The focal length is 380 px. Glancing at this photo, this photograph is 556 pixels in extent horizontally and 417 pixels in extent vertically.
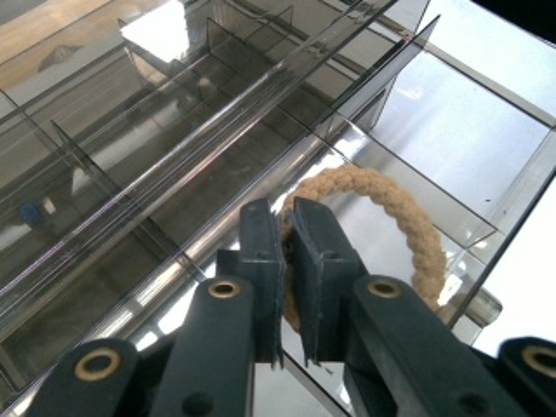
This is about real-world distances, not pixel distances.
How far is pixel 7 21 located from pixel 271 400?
0.34 meters

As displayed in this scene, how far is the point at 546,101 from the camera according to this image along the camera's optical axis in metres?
0.27

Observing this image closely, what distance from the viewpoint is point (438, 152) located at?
0.24 metres

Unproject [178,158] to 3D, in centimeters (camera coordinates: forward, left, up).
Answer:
(10.2, 2.8, 1.4)

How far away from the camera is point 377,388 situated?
7.0 cm

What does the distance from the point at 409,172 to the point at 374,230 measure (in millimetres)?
46

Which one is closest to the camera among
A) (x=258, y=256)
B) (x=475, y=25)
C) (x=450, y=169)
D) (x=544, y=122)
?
(x=258, y=256)

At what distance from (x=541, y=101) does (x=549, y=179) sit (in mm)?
62

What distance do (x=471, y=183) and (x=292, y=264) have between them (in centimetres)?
17.9

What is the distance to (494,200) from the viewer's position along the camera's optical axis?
0.747ft

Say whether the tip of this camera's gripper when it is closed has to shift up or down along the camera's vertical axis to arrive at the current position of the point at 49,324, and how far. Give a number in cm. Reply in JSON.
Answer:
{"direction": "down", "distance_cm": 5.1}

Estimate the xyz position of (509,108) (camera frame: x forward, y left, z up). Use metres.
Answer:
(0.261, -0.151, 0.066)

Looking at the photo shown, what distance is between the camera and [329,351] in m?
0.08

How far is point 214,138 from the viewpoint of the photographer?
0.349 ft

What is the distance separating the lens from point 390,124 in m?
0.25

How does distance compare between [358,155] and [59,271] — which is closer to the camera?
[59,271]

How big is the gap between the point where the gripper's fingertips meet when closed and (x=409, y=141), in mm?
161

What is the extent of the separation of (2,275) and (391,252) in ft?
0.68

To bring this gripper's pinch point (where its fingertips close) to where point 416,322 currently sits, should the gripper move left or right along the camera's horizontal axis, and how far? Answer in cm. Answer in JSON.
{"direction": "right", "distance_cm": 2.4}

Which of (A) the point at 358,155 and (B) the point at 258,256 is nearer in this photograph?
(B) the point at 258,256

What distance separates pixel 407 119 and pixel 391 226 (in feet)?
0.26

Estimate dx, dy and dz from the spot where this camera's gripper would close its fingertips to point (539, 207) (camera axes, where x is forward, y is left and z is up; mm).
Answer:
(113, -149, 8)

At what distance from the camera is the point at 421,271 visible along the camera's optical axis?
0.10 m

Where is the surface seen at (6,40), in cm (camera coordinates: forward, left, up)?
(27.2, 21.0, 13.0)

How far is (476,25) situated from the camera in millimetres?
297

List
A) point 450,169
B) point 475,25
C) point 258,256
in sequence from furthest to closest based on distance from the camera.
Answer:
point 475,25
point 450,169
point 258,256
